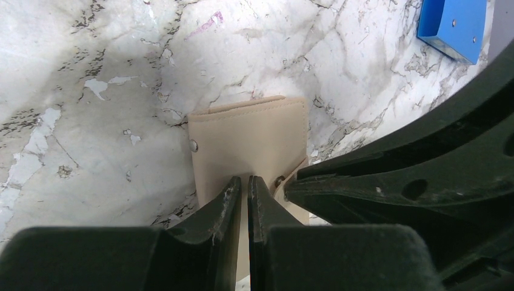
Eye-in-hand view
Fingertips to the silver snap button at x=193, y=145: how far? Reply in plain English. The fingertips are 37 mm from the silver snap button at x=193, y=145.
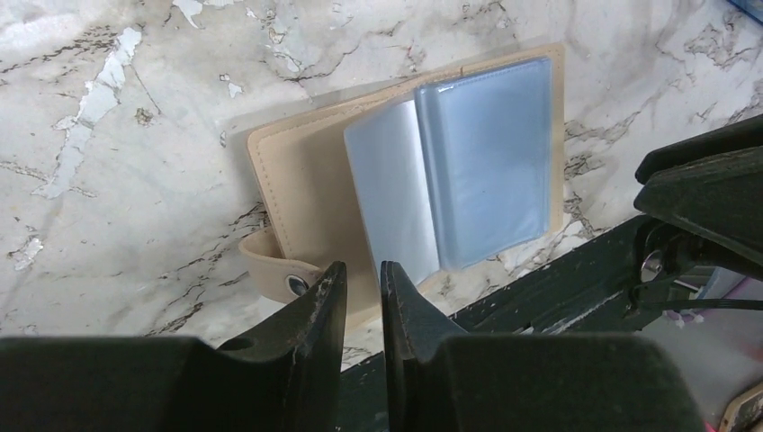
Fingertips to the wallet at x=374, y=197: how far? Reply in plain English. The fingertips are 32 mm from the wallet at x=374, y=197.
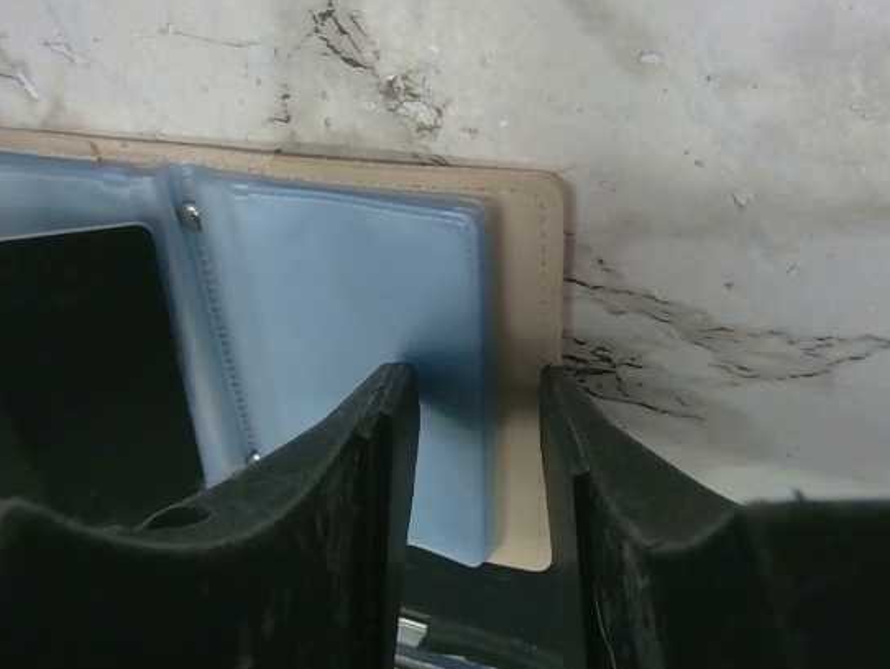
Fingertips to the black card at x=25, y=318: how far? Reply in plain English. The fingertips are 91 mm from the black card at x=25, y=318.
